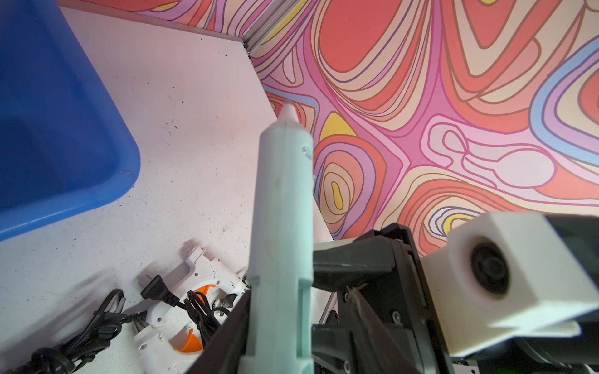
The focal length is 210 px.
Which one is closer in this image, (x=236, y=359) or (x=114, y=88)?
(x=236, y=359)

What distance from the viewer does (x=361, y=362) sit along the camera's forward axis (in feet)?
0.254

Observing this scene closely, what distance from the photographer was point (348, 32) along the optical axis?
0.515 m

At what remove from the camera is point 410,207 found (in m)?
0.585

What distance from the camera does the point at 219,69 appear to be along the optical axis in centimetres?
49.8

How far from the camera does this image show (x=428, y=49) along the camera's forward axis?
452 mm

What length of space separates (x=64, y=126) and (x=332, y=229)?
671 mm

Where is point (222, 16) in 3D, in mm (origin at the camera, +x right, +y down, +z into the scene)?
(-191, -382, 509)

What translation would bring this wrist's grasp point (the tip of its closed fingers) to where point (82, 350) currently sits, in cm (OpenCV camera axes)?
(-21.5, 10.3, 11.0)

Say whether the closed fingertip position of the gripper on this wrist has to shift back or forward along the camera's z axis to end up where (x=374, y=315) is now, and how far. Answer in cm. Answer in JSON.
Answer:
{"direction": "back", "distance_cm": 1.9}

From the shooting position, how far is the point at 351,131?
59.1cm

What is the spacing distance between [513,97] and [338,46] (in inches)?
15.23

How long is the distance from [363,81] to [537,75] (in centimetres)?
32.2

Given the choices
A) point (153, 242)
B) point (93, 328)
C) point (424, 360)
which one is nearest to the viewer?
point (424, 360)

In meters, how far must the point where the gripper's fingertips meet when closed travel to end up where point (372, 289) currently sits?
0.070

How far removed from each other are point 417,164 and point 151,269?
587 millimetres

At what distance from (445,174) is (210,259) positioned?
1.813 ft

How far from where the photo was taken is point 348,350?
10.0 cm

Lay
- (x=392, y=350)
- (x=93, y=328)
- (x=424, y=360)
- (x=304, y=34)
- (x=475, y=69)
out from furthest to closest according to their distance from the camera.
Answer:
(x=304, y=34) > (x=475, y=69) > (x=93, y=328) > (x=424, y=360) > (x=392, y=350)

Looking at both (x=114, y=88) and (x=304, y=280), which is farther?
(x=114, y=88)

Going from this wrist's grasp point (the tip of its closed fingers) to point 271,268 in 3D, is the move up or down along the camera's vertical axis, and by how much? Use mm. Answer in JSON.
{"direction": "up", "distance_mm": 23}

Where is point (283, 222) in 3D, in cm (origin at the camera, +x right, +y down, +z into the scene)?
(-0.6, 1.4, 7.9)

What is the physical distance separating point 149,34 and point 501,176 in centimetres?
77.0

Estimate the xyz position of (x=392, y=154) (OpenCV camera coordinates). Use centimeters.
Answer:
(24.6, -7.2, 55.9)

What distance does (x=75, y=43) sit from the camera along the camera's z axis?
19.1 cm

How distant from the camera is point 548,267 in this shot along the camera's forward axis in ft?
0.236

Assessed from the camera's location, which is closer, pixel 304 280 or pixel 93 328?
pixel 304 280
